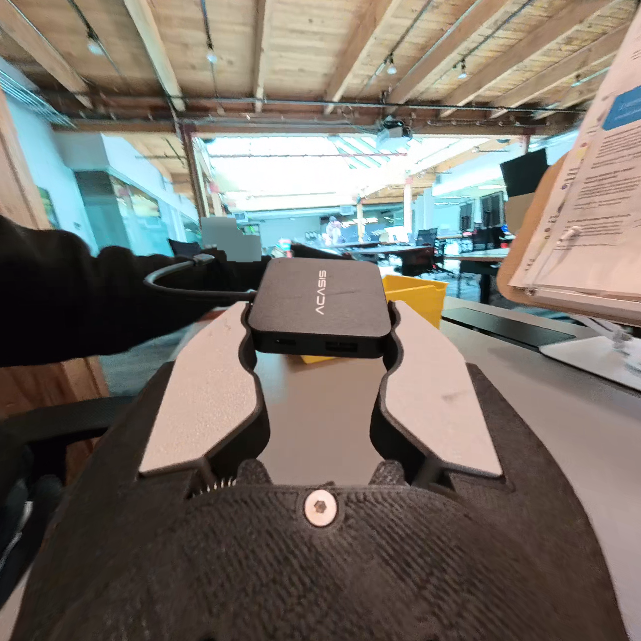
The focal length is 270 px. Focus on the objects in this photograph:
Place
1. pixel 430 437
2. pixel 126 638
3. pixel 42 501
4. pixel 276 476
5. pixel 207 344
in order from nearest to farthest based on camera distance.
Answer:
pixel 126 638 → pixel 430 437 → pixel 207 344 → pixel 276 476 → pixel 42 501

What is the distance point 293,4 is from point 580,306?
14.350 ft

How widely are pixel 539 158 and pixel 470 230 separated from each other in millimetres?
1399

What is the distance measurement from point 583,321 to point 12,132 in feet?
4.04

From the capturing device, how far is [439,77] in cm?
447.8

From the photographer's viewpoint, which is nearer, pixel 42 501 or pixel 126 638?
pixel 126 638

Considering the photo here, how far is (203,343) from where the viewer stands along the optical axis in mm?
97

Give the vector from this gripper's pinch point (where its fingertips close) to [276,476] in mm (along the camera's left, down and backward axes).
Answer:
(38, 143, -87)

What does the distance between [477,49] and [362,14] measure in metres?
1.98

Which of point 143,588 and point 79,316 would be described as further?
point 79,316

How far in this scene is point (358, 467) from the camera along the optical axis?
23.4 centimetres

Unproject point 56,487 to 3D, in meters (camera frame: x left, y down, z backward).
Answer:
(0.304, 0.192, -0.310)

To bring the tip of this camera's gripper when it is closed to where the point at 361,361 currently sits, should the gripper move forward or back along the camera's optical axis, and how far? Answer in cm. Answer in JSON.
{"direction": "forward", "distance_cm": 29.5}

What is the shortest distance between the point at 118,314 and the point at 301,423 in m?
0.32

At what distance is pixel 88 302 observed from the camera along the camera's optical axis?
1.208ft

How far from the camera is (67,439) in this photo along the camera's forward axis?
1.213ft

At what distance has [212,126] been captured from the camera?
452.5cm

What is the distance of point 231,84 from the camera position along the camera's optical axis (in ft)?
13.64

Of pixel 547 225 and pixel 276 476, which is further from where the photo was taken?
pixel 547 225

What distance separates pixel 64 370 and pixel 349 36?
4837mm

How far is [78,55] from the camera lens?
10.890ft

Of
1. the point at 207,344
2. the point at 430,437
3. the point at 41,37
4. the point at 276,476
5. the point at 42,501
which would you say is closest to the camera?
the point at 430,437

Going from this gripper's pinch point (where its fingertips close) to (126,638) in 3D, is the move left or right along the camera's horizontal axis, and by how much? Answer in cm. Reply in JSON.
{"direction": "left", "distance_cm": 2.7}

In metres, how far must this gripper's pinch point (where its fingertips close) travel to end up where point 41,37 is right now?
5.19

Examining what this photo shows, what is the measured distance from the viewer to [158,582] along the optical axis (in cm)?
4.1

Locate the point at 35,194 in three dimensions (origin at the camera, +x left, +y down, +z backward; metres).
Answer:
(0.739, -0.326, -0.697)

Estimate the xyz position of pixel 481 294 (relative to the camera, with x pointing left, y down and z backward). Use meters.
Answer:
(-1.466, -0.238, -2.442)
